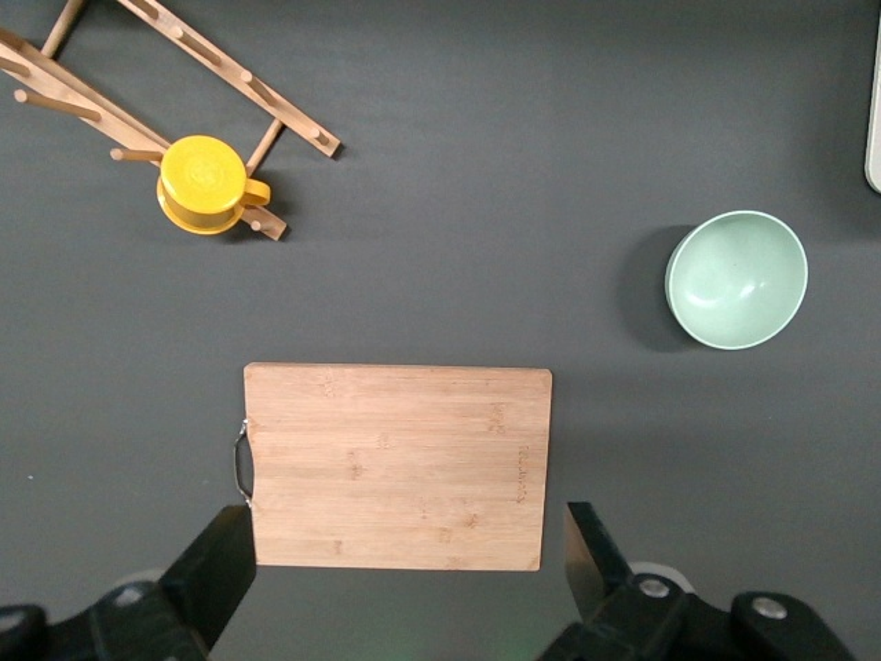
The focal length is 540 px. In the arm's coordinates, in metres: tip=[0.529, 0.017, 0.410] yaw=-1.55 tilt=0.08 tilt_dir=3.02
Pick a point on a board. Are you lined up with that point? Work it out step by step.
Board: at (393, 467)
Going straight down, the gripper lands at: (439, 331)
Error right in the picture ~ -0.054 m
Error up in the picture ~ -0.151 m
Picture right, in the arm's axes = (cos(yaw), sin(yaw)) = (cos(-1.55), sin(-1.55)) = (0.021, -1.000)
Picture up, in the arm's axes = (-sin(yaw), cos(yaw)) = (1.000, 0.021)
Move = error right * picture right + error up * picture up = -0.054 * (0.021, -1.000) + (-0.151) * (1.000, 0.021) = (-0.152, 0.051) m
Goal = tip + move = (0.529, 0.017) + (-0.152, 0.051) = (0.377, 0.068) m
Distance to move = sqrt((-0.152)**2 + 0.051**2) = 0.160 m
Lined up (within 0.02 m)? 0.160 >= 0.02, so no
